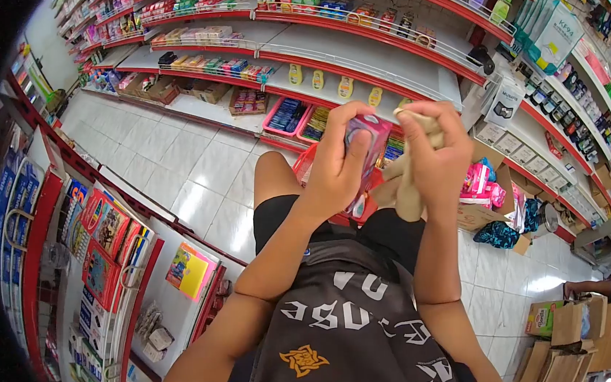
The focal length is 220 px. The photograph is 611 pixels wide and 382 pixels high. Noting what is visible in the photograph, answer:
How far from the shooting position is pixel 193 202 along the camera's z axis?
3.707 ft

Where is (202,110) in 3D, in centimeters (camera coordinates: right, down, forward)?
(-66.9, -50.9, 126.5)

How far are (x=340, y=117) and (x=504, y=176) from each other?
1.232 metres

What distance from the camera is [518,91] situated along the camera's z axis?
19.94 inches

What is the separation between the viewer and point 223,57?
1.026 m

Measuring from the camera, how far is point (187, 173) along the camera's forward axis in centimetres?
121.5

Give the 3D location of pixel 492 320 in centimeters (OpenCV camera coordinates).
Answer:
(109.5, 79.1, 80.9)

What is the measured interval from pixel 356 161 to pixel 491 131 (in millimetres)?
1106

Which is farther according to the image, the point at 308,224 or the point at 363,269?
the point at 363,269

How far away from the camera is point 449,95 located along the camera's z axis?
69.1cm

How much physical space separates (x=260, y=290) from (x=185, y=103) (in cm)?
148.5

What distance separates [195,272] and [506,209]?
1379mm

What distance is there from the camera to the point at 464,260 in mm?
1016

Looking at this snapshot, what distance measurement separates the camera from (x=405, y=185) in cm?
24.5

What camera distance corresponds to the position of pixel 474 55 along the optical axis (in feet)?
1.602

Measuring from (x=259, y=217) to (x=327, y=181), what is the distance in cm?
42.3

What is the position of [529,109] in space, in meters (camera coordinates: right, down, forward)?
(0.977, -0.372, 0.555)

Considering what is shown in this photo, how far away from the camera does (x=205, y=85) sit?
1293 mm

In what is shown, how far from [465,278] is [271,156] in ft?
4.003
